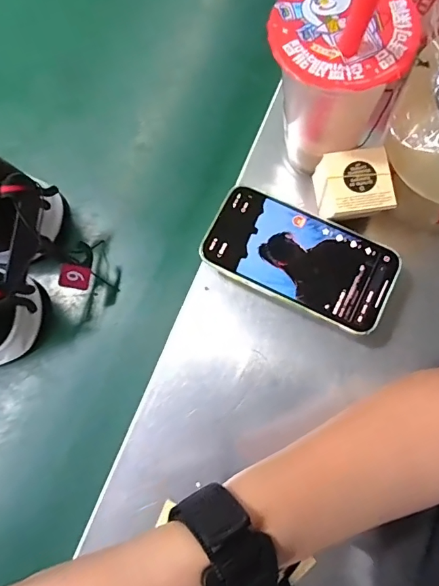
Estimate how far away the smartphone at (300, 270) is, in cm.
33.6
